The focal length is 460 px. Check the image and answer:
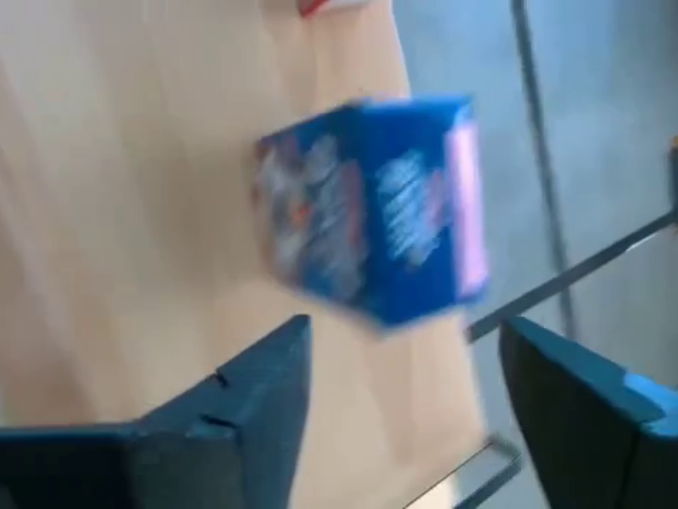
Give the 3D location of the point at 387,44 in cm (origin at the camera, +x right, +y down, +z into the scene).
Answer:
(2.9, -12.3, 26.8)

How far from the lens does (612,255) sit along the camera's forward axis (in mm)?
2040

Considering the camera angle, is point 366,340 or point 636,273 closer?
point 366,340

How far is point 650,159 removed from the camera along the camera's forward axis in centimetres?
207.2

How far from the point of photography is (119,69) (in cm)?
21.0

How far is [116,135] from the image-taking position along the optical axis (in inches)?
8.33

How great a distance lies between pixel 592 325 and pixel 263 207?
2.13 m

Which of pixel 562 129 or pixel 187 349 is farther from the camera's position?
pixel 562 129

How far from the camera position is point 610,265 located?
2.01 metres

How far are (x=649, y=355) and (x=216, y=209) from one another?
264.6cm

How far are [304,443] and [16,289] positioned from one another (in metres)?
0.23

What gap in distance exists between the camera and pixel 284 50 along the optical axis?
0.24 metres

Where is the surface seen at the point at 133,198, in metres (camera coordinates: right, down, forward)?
(-0.094, -0.026, 0.216)

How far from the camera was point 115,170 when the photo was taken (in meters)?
0.21

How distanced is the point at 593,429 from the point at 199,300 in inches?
7.82

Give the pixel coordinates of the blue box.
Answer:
(370,212)

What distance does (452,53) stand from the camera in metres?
1.51

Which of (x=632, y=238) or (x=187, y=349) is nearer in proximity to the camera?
(x=187, y=349)
